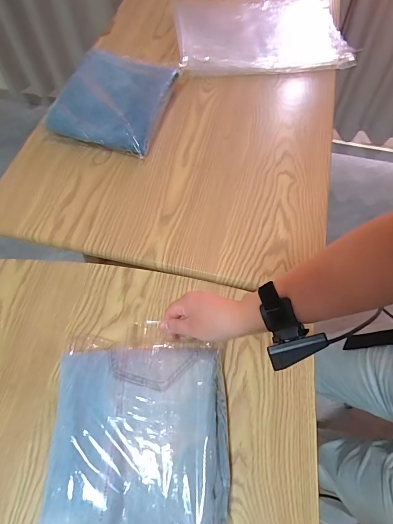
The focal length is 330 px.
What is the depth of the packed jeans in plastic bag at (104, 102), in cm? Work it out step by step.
Opposite edges: (63, 87), (163, 113)
Actual size ≈ 20.5 cm
Size in the image = √((163 - 63)² + (113 - 87)²) = 103 px
Depth = focal length · actual size / size in the image = 330 · 20.5 / 103 = 65.7 cm
